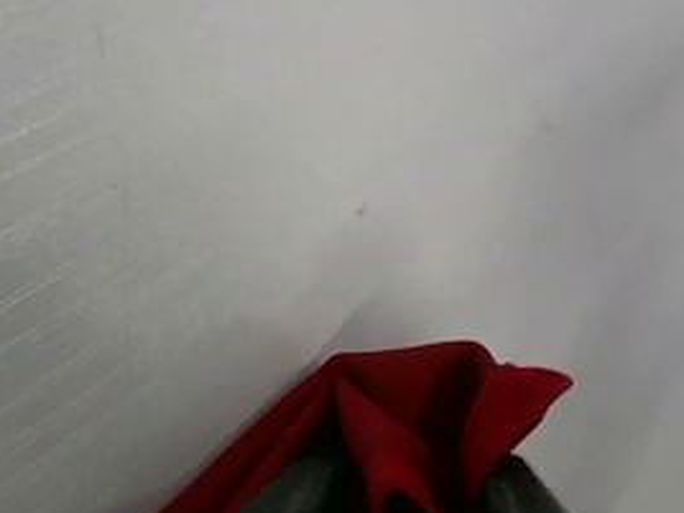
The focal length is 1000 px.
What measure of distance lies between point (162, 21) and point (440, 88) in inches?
2.37

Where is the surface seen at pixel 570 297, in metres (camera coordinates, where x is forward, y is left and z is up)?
(0.216, -0.050, -0.009)

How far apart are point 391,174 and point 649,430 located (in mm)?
125

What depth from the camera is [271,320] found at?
0.483 ft

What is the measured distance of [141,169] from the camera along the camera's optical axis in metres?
0.13

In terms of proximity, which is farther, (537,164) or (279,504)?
(537,164)

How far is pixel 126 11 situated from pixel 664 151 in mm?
164

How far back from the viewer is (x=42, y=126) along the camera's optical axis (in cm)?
11.9

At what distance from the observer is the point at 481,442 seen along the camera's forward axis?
0.436 feet

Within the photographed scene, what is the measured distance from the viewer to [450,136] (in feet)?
0.59

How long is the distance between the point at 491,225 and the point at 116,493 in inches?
3.66

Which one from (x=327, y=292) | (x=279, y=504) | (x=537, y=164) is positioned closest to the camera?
(x=279, y=504)

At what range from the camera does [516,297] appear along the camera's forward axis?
0.20 meters

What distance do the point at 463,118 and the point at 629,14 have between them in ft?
0.24

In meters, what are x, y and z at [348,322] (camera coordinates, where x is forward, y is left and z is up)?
(0.160, -0.001, -0.011)

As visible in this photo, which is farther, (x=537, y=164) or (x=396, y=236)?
(x=537, y=164)

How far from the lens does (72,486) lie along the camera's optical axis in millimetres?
122

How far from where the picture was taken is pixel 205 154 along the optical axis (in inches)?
5.43

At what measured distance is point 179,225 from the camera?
134 millimetres

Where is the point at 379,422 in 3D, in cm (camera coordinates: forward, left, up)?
(13.9, -0.5, -2.3)

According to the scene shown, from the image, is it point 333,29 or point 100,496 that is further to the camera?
point 333,29

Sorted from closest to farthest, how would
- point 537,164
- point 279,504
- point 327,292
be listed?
1. point 279,504
2. point 327,292
3. point 537,164
